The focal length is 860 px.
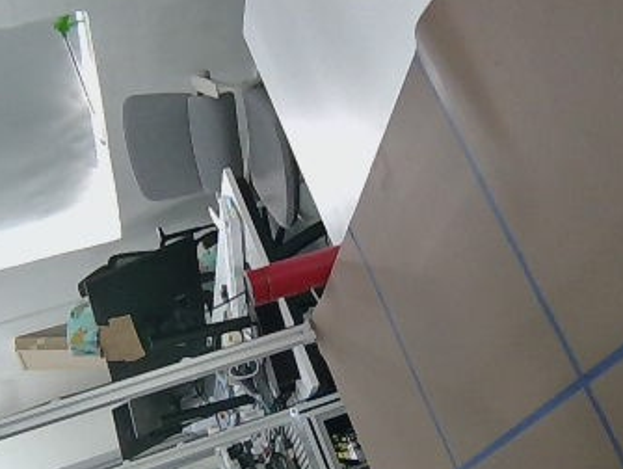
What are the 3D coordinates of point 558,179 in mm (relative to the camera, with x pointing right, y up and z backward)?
(221, 49, -774)

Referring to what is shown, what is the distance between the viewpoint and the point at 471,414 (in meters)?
1.079

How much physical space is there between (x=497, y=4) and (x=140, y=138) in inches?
102.99

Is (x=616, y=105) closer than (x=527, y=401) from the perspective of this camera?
Yes

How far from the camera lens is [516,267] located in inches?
34.78

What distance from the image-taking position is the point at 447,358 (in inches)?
43.48

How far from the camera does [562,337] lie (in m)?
0.832

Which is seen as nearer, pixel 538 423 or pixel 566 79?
pixel 566 79

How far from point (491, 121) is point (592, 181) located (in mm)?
155

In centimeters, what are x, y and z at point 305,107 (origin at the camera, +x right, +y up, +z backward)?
(-1.0, 24.3, -167.3)

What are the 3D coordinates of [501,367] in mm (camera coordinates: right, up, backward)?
(216, -152, -970)

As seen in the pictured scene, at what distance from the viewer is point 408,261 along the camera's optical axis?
114.7 cm

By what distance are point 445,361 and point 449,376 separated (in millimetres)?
20

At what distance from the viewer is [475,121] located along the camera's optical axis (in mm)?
887

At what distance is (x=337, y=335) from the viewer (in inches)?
60.43

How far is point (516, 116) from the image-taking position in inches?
32.07

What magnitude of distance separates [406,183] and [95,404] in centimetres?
75.7

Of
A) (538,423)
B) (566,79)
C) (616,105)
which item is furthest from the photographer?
(538,423)

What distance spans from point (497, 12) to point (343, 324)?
0.779m

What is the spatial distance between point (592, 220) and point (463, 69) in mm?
225

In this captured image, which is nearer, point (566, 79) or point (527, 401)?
point (566, 79)

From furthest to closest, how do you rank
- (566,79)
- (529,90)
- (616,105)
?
(529,90) → (566,79) → (616,105)

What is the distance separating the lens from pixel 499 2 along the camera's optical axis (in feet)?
2.602
